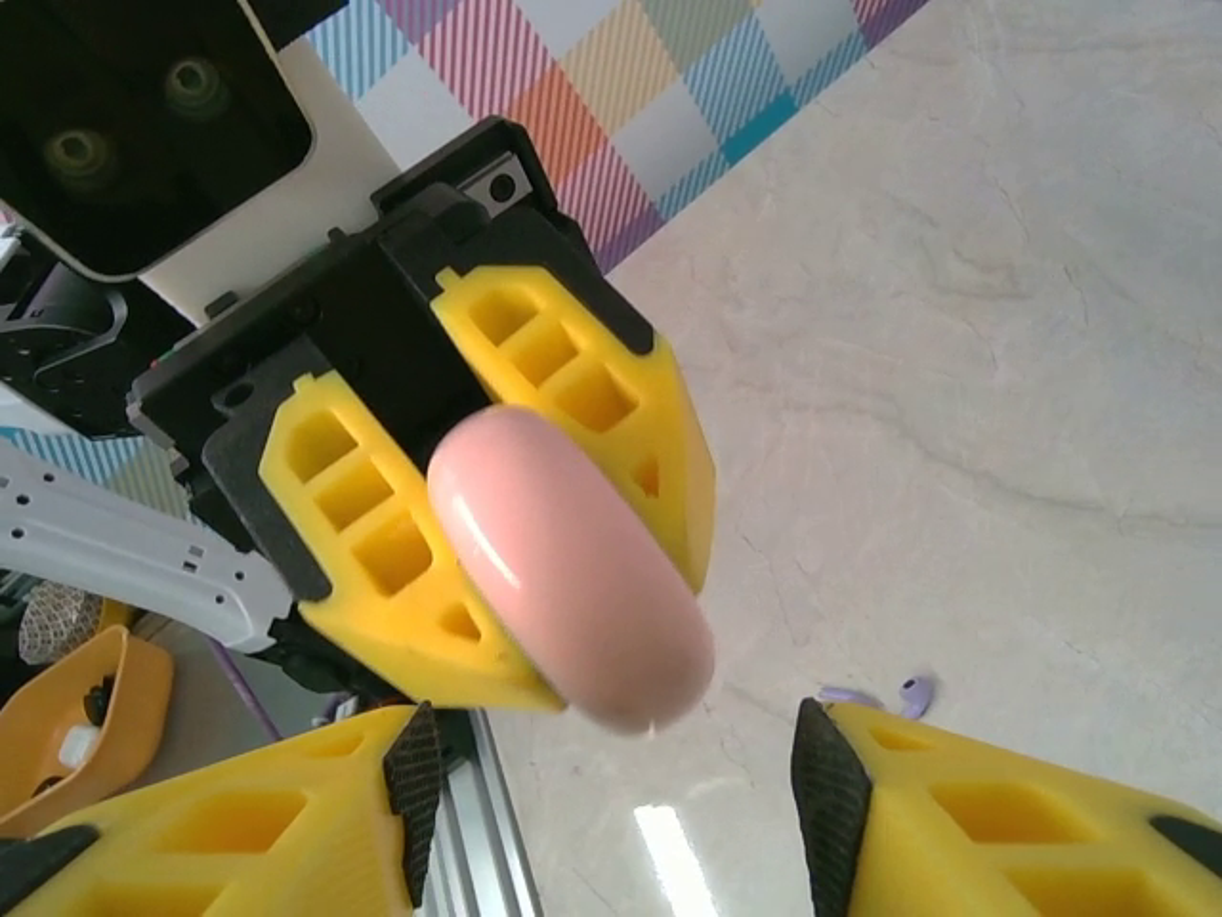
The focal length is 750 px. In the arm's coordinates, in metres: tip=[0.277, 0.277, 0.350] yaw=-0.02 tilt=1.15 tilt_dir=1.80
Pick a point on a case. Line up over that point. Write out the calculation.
Case: at (575, 574)
Where the gripper would land: (614, 744)
Offset right in the picture ≈ 0.006 m (measured parallel to the ground, though from here the point appears left of the landing spot)
Offset up in the picture ≈ 0.013 m
Picture right, in the arm's axes = (cos(yaw), sin(yaw)) = (cos(-0.02), sin(-0.02)) = (1.000, -0.020)
Picture up, in the arm's axes = (-sin(yaw), cos(yaw)) = (0.020, 1.000)
Move = offset right · picture right + offset up · picture up = 0.006 · (1.000, -0.020) + 0.013 · (0.020, 1.000) = (0.006, 0.013) m
Goal = tip + move = (0.277, 0.277) + (0.006, 0.013) = (0.283, 0.290) m
Distance to move = √(0.006² + 0.013²) = 0.014 m
Already lined up (within 0.02 m)? 0.014 < 0.02, so yes
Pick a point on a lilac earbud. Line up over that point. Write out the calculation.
Lilac earbud: at (917, 688)
Where the gripper would land: (614, 744)
Offset right in the picture ≈ -0.004 m
Offset up in the picture ≈ 0.104 m
Picture right, in the arm's axes = (cos(yaw), sin(yaw)) = (cos(-0.02), sin(-0.02)) = (1.000, -0.020)
Picture up, in the arm's axes = (-sin(yaw), cos(yaw)) = (0.020, 1.000)
Move = offset right · picture right + offset up · picture up = -0.004 · (1.000, -0.020) + 0.104 · (0.020, 1.000) = (-0.002, 0.104) m
Goal = tip + move = (0.277, 0.277) + (-0.002, 0.104) = (0.275, 0.381) m
Distance to move = √((-0.002)² + 0.104²) = 0.104 m
Already lined up (within 0.02 m)? 0.104 ≥ 0.02, so no
